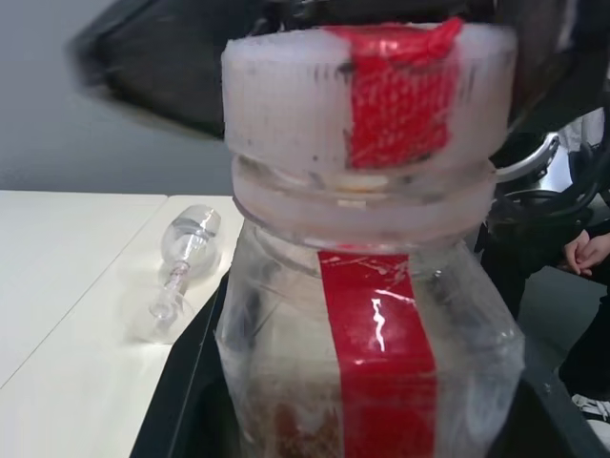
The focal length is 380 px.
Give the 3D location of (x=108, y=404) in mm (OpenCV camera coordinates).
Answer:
(-151, 134, 284)

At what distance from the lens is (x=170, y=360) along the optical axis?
0.209 feet

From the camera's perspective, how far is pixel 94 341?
337 mm

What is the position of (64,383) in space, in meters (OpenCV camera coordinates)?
(-0.194, 0.123, 0.298)

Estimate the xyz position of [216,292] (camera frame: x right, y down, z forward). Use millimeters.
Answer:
(-18, 12, 75)

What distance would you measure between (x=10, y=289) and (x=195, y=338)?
441mm

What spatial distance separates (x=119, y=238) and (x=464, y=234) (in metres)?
0.504

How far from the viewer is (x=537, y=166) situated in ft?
0.783

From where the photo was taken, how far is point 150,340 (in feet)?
1.111

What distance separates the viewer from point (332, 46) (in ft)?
0.193

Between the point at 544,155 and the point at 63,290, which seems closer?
the point at 544,155

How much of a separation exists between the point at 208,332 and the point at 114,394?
28.2 centimetres

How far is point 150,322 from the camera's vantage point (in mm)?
356

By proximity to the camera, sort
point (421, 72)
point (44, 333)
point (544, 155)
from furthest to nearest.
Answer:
point (44, 333)
point (544, 155)
point (421, 72)

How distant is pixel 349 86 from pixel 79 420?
0.318 meters

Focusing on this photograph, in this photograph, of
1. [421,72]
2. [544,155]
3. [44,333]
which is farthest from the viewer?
[44,333]

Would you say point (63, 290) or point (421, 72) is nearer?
point (421, 72)

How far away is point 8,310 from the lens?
0.365m

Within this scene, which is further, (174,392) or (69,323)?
(69,323)

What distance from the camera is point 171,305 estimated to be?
37.2 cm

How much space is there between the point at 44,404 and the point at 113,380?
0.160 feet

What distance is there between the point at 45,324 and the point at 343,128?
1.307 ft

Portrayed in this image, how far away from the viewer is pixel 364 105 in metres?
0.060
